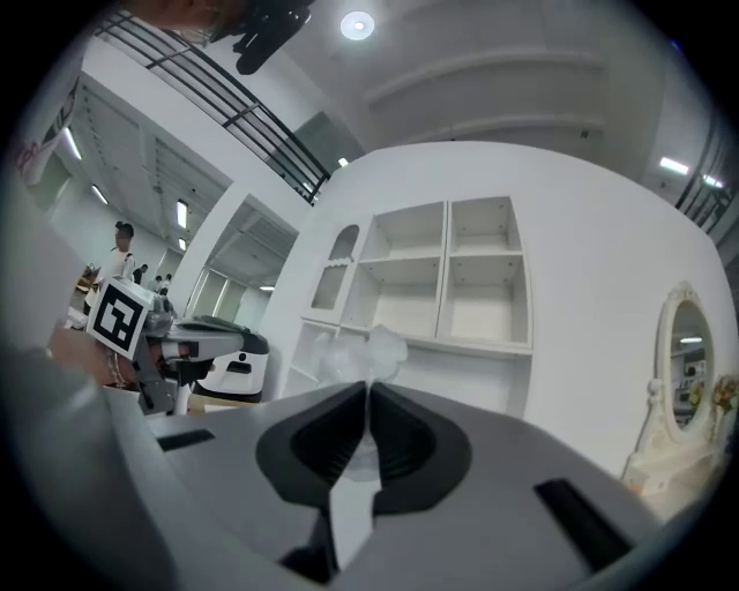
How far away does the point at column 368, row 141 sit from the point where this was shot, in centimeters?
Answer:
329.3 centimeters
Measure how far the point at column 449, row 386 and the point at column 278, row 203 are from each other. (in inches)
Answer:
94.6 inches
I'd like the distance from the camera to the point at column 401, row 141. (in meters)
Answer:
3.415 meters
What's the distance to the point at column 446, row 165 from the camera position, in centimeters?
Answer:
117.1 centimeters
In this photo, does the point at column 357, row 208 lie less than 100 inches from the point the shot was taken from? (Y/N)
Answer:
Y
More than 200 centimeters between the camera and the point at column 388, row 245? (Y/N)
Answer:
N
